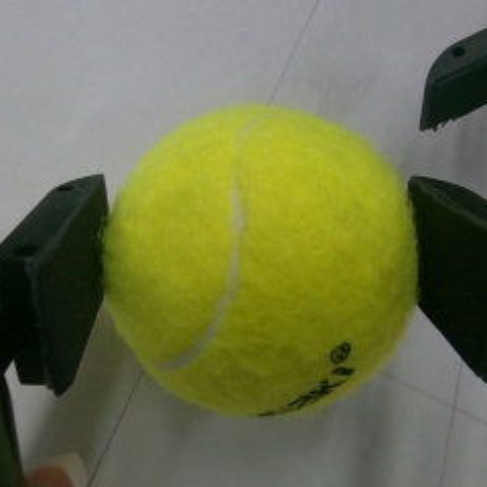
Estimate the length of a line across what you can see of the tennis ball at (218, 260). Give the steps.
Actual span ≈ 5.5 cm
Endpoints: (104, 260), (414, 260)
Span in the image = 414 - 104 = 310 px
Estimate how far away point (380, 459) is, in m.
0.126
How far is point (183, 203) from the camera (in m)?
0.068
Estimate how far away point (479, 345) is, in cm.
8.3
